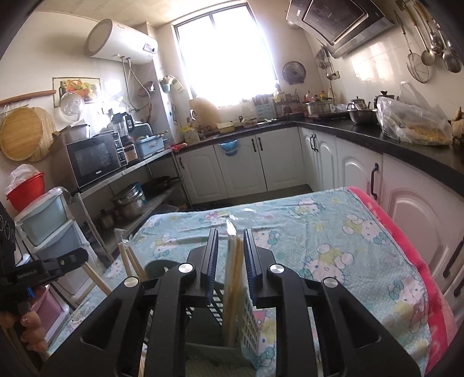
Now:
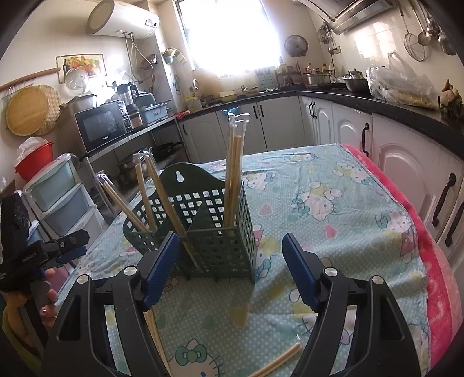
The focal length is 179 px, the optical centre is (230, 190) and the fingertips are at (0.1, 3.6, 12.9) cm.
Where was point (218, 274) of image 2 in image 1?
[218, 361]
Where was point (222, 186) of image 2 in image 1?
[218, 288]
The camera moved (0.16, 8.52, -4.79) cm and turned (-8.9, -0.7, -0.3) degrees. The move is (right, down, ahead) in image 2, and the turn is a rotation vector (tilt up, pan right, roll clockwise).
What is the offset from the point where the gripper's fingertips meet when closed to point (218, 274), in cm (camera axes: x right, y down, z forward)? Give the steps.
Same point in image 1: (218, 361)
Lens distortion: too large to triangulate
Depth by eye ≈ 24.2 cm
Right of the camera ≈ -1.7 cm
Down from the camera ≈ 12.3 cm
Offset = (right, down, depth) − fingertips = (-1.7, 12.3, 24.2) − (0.1, 3.6, 12.9) = (-1.8, 8.7, 11.3) cm
Between the fingers? no
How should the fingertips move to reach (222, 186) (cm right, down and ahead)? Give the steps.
Same point in image 1: (218, 288)
Lens distortion: too large to triangulate
Depth by eye ≈ 24.0 cm
Right of the camera ≈ -1.1 cm
Down from the camera ≈ -0.7 cm
Offset = (right, down, depth) − fingertips = (-1.1, -0.7, 24.0) − (0.1, 3.6, 12.9) = (-1.2, -4.3, 11.1) cm
Between the fingers? no
